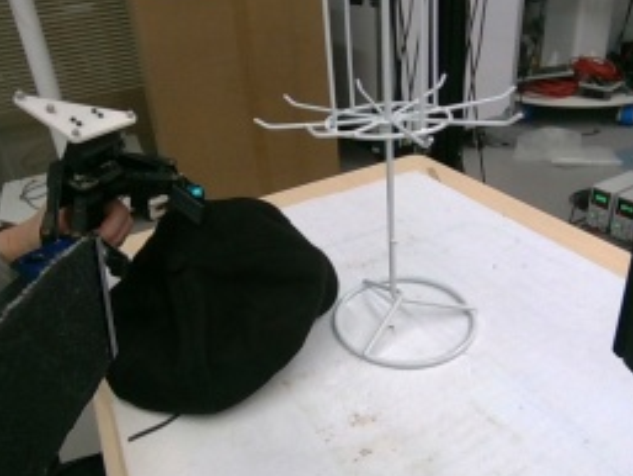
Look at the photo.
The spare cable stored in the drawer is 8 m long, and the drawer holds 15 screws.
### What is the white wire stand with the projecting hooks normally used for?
It is normally used for hanging and displaying items.

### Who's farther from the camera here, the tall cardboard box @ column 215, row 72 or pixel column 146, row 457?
the tall cardboard box @ column 215, row 72

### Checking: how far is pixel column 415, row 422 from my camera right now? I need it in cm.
41.7 cm

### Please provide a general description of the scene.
A black cap is held by a dark gripper device at the left, above a table with a white surface and a light wooden edge. A wire rack with several outward-pointing hooks stands on the table. Behind it are a large brown cardboard surface, cables and assorted equipment.

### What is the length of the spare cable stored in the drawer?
8 m

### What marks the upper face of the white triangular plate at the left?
Small dark dots

